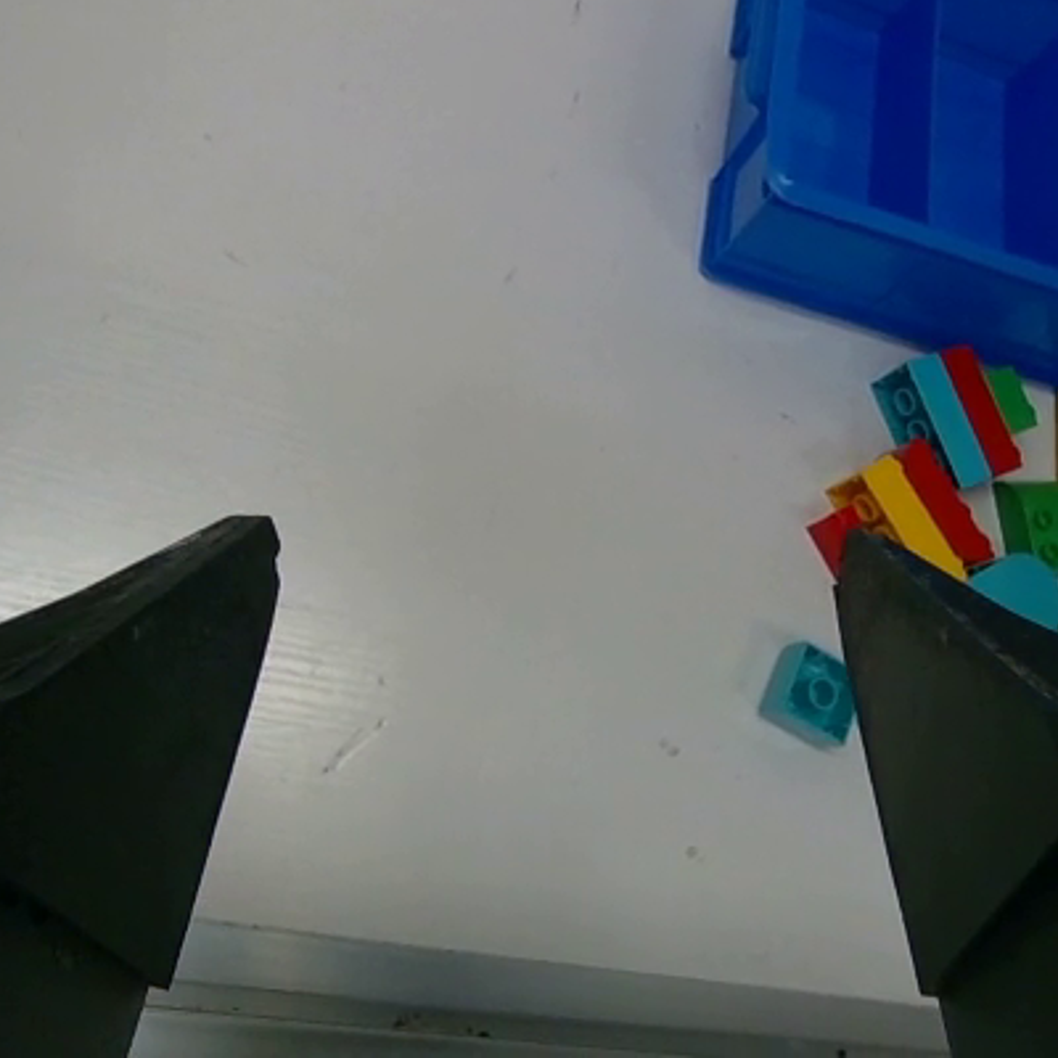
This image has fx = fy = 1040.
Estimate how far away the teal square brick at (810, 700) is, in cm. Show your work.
True span ~ 3.5 cm
Opposite edges: (794, 733), (832, 657)
Span in the image = sqrt((832 - 794)**2 + (733 - 657)**2) = 85 px
Depth = focal length * true span / span in the image = 1040 * 3.5 / 85 = 42.8 cm
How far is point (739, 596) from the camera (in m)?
0.446
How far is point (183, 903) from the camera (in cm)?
12.0
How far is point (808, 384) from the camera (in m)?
0.491
